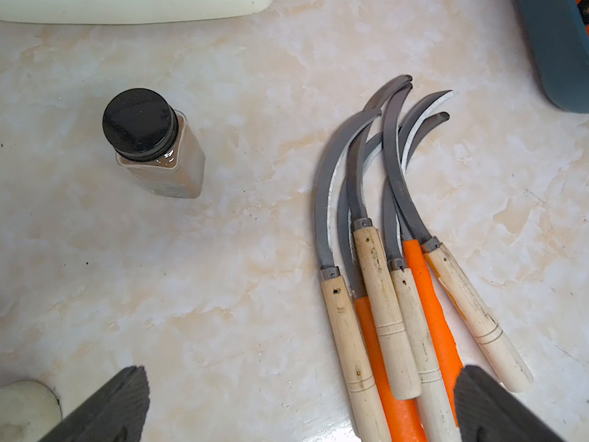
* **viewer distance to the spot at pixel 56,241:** 0.283 m
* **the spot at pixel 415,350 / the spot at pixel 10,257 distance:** 0.338 m
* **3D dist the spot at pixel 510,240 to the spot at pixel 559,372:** 0.115 m
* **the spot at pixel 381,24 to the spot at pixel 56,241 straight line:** 0.375 m
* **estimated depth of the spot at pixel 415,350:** 0.268 m
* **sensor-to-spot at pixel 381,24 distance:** 0.352 m
